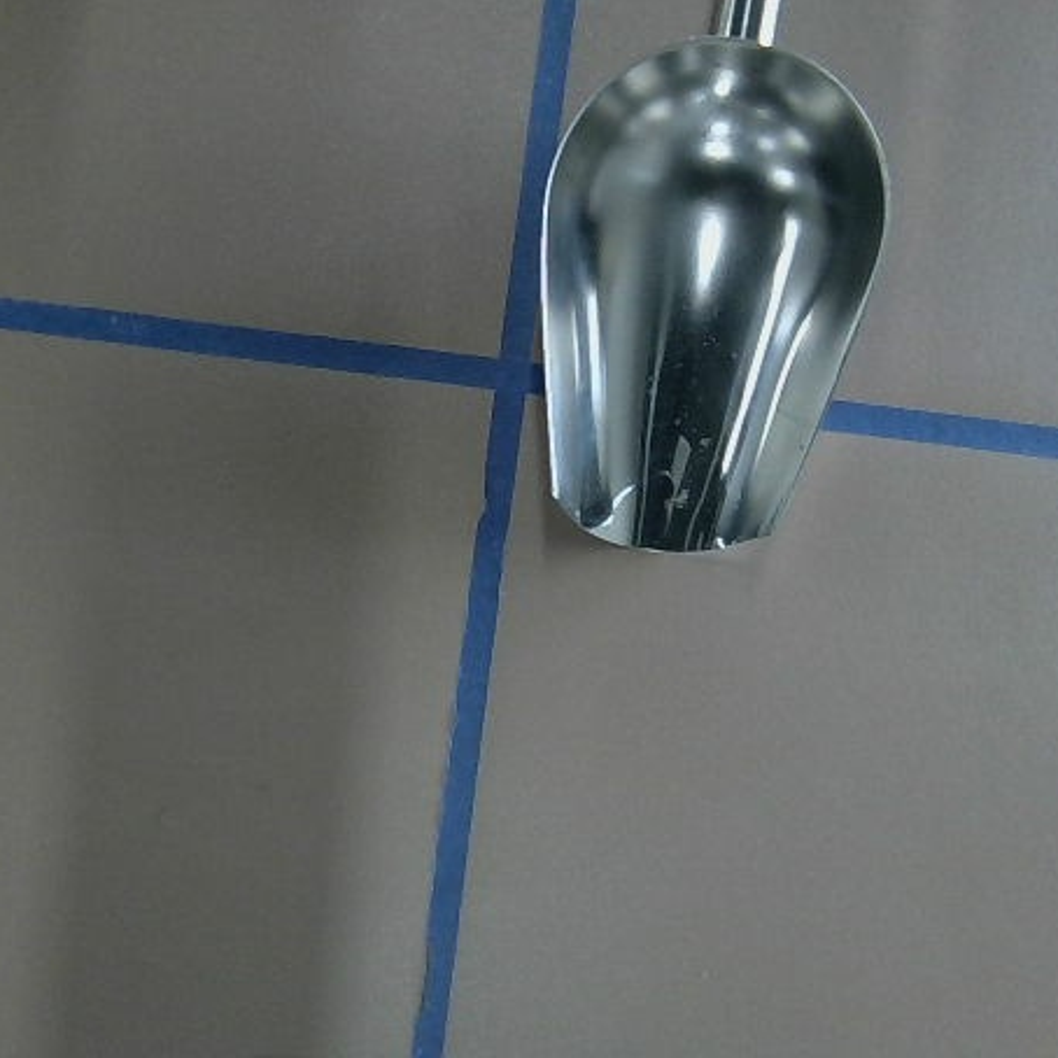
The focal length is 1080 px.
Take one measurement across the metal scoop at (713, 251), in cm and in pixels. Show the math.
Physical size ≈ 17.0 cm
Edge pixels: (713, 15), (713, 548)
Apparent size = 548 - 15 = 533 px
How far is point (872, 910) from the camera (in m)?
0.343
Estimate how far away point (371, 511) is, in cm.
34.0
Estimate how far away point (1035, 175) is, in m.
0.345
